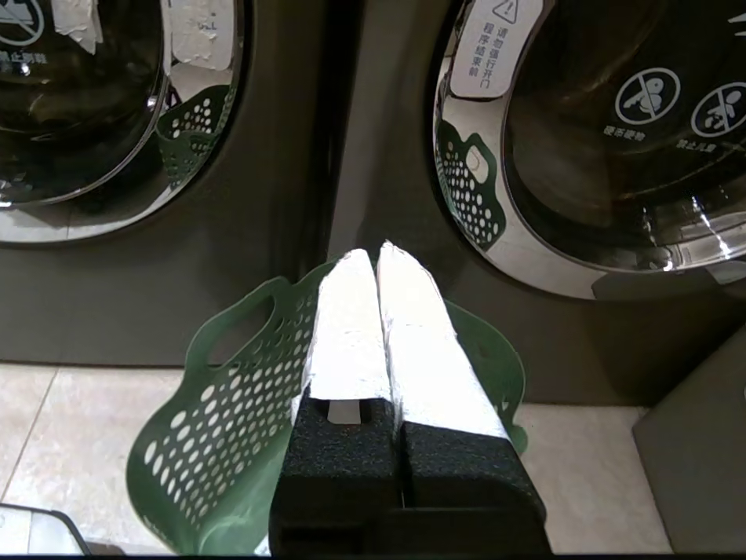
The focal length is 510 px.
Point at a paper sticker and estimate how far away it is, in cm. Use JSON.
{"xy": [485, 79], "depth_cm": 43.6}
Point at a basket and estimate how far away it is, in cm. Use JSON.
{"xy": [203, 470], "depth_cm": 60.3}
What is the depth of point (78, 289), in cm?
67.1
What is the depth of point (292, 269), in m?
0.69
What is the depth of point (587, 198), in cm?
54.4
